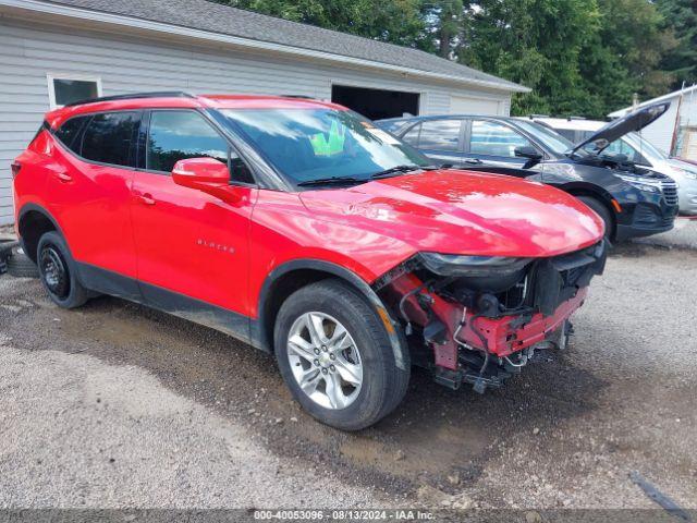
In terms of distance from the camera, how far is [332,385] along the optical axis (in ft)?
10.2

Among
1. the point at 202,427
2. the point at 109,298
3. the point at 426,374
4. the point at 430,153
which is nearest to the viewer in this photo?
the point at 202,427

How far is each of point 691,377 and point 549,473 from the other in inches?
67.5

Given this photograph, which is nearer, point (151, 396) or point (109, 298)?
point (151, 396)

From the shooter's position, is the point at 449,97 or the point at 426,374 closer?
the point at 426,374

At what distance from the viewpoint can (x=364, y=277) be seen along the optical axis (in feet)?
9.19

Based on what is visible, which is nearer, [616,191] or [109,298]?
[109,298]

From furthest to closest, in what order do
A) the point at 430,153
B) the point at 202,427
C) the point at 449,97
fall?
the point at 449,97 > the point at 430,153 > the point at 202,427

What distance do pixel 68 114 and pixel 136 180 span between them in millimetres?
1385

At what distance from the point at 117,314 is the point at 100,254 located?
2.66 feet

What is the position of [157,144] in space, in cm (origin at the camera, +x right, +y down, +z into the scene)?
(-137, -84, 396)

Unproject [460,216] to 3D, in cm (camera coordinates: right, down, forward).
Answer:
(58, -23, 288)

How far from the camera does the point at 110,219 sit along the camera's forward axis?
419 centimetres

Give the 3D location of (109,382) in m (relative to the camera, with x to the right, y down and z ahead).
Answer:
(-1.61, 0.82, 3.73)

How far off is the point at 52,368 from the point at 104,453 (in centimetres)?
128

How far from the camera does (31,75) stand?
8.44 meters

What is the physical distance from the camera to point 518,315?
282 cm

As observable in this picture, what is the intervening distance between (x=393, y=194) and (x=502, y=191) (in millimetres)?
740

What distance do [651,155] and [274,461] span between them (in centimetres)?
858

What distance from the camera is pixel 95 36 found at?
913 centimetres

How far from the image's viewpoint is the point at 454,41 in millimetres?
31453

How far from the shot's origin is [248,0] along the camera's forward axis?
21781mm

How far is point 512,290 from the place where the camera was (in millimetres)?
2969
